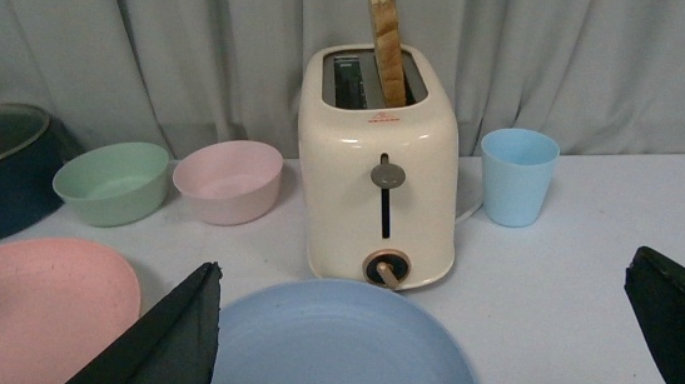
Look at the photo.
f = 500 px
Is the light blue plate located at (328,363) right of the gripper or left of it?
Left, no doubt.

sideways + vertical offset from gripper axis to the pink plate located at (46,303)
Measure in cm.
In gripper coordinates, pointing the fingers straight at the pink plate located at (46,303) calls for a shift of 28.6 cm to the left and 26.0 cm down.

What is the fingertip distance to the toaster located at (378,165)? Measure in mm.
About 259 mm.

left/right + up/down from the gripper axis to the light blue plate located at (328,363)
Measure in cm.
You'd move 3.5 cm to the left and 25.4 cm down.

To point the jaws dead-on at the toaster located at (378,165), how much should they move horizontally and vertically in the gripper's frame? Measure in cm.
To center the toaster located at (378,165) on the tool axis, the gripper moves 0.2 cm to the right and 11.8 cm down.

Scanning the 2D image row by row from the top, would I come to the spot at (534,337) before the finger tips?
No.

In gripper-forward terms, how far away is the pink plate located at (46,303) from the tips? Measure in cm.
Something like 23.1 cm.

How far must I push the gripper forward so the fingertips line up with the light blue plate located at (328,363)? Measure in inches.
6.6 in.

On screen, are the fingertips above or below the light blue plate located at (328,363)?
The fingertips appear above the light blue plate located at (328,363) in the photo.

